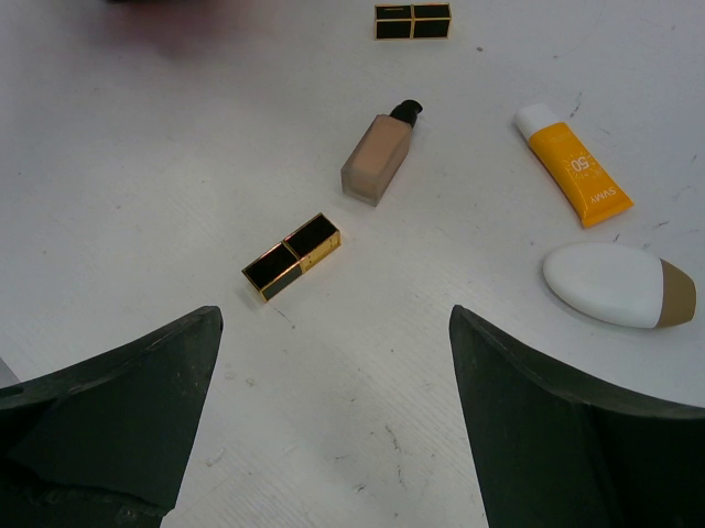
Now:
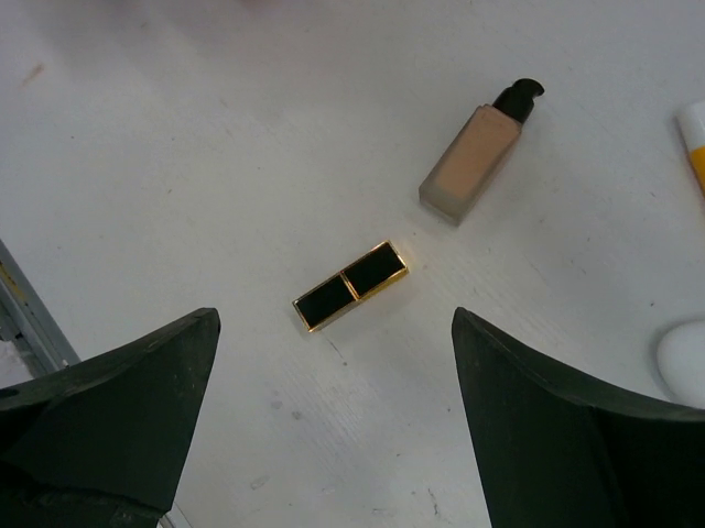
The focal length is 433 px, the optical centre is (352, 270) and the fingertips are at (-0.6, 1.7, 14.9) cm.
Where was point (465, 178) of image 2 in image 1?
[376, 161]
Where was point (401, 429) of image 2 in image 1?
[352, 375]
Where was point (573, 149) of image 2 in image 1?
[450, 147]
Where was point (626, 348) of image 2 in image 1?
[521, 277]
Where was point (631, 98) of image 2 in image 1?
[482, 114]
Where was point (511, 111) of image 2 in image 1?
[402, 118]
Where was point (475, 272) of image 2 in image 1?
[395, 238]
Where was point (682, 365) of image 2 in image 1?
[561, 278]
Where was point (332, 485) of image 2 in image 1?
[292, 443]
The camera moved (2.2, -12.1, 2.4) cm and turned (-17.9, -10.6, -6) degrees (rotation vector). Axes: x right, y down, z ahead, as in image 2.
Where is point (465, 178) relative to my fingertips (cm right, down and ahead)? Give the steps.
Match in image 1: (376, 161)
Lens distortion: small
Corrected for the turn = (376, 161) rotated by (17.9, 10.6, 6) degrees = (490, 1)
Disparity in y = 1 − 178 = -177 px
Pixels from centre = 1 − 270 = -269 px
Depth = (focal length × move down − pixels from centre × move ahead) ÷ disparity = (433 × (-12.1) − (-269) × 2.4) ÷ (-177) = (-5239.3 − (-645.6)) ÷ (-177) = -4593.7 ÷ (-177) = 26.0 cm
Right of the camera = (x − centre x) × depth ÷ focal length = (465 − 352) × 26.0 ÷ 433 = 6.8 cm
Down from the camera = (y − centre y) × depth ÷ focal length = (178 − 270) × 26.0 ÷ 433 = -5.5 cm
Offset = (right, down, depth) − fingertips = (6.8, -5.5, 26.0) − (-0.6, 1.7, 14.9) = (7.4, -7.2, 11.1) cm
Between the fingers? no
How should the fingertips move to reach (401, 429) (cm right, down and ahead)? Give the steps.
Match in image 1: (352, 375)
Lens distortion: small
Corrected for the turn = (352, 375) rotated by (17.9, 10.6, 6) degrees = (429, 242)
Disparity in y = 242 − 429 = -187 px
Pixels from centre = 242 − 270 = -28 px
Depth = (focal length × move down − pixels from centre × move ahead) ÷ disparity = (433 × (-12.1) − (-28) × 2.4) ÷ (-187) = (-5239.3 − (-67.2)) ÷ (-187) = -5172.1 ÷ (-187) = 27.7 cm
Right of the camera = (x − centre x) × depth ÷ focal length = (401 − 352) × 27.7 ÷ 433 = 3.1 cm
Down from the camera = (y − centre y) × depth ÷ focal length = (429 − 270) × 27.7 ÷ 433 = 10.2 cm
Offset = (right, down, depth) − fingertips = (3.1, 10.2, 27.7) − (-0.6, 1.7, 14.9) = (3.7, 8.5, 12.8) cm
Between the fingers? no
